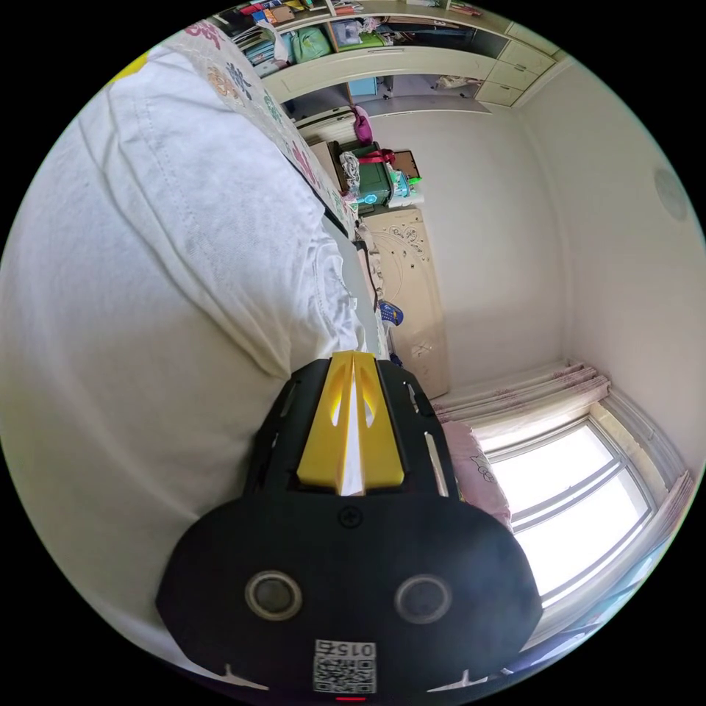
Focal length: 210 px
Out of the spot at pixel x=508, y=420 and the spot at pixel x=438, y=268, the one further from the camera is the spot at pixel x=438, y=268.
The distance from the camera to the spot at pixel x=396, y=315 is 7.1 ft.
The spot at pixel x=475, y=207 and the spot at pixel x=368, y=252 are 5.1 ft apart.
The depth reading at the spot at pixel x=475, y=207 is 5.6 ft.
